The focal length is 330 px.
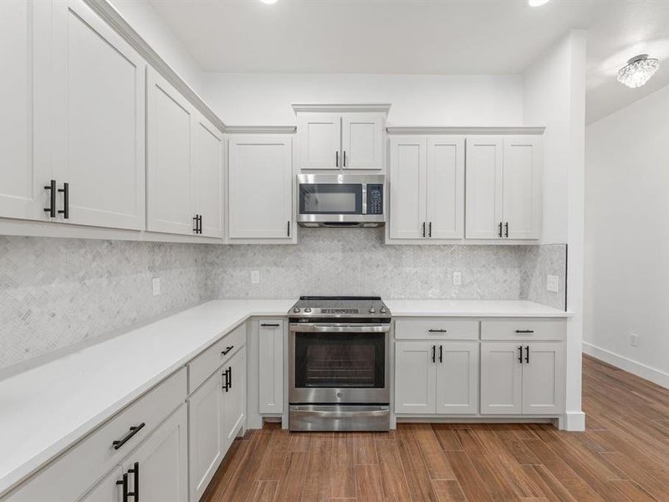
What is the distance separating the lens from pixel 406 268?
10.5 feet

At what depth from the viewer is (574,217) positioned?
8.30 ft

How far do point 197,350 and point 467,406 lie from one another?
2.09m

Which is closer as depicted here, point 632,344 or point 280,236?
point 280,236

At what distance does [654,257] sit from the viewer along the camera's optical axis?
337 cm

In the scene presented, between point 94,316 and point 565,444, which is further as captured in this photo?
point 565,444

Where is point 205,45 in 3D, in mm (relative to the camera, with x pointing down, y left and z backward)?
(-1728, 1085, -2821)

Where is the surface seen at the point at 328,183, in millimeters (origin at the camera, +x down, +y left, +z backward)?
(-565, 51, -2787)

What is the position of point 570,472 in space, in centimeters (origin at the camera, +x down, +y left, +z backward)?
(139, -149, -206)

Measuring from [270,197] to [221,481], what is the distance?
2088mm

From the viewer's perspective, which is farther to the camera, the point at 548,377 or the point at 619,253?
the point at 619,253

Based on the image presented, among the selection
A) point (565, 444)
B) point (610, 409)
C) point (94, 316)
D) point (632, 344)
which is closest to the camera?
point (94, 316)

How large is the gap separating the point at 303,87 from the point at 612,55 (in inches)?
107

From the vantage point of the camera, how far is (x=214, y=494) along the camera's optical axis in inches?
75.7

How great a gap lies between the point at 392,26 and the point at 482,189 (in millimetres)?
1501

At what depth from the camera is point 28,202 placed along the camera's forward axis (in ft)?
3.49

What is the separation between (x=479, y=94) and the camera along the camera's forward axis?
10.5ft

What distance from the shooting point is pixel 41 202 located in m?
1.11

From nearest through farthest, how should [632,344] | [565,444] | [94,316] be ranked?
[94,316] < [565,444] < [632,344]

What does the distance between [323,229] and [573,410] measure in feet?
8.27

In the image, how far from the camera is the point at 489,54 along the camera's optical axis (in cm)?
286

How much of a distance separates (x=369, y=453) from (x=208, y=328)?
139 cm

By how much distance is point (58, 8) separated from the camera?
3.88ft
